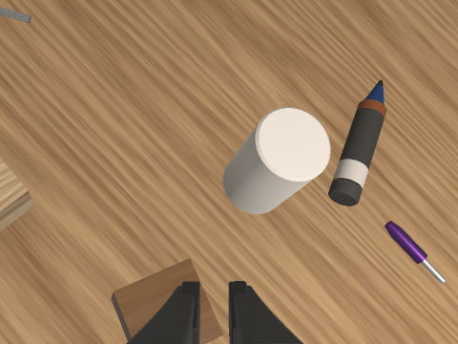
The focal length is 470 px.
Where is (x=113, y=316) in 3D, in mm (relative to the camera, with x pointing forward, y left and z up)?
(233, 57, -71)

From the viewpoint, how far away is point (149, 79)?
0.922 ft

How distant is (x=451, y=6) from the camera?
0.369 meters

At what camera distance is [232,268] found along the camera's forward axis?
0.256 meters

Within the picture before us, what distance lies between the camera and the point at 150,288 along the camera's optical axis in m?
0.206

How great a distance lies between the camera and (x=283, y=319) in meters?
0.254

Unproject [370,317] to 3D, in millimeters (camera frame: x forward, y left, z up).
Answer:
(267, -79, -82)

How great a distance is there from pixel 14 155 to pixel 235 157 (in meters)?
0.116

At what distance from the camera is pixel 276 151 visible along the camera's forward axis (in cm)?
21.5

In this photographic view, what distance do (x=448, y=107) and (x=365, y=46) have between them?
2.83 inches

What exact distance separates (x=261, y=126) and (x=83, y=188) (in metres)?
0.102

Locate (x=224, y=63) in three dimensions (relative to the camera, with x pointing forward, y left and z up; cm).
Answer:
(29.8, 0.3, 6.8)

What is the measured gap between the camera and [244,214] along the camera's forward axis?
0.880 ft

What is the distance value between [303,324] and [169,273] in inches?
3.51

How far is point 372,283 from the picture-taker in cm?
27.5

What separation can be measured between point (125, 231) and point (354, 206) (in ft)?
0.448

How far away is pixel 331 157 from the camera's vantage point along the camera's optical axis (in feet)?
0.970
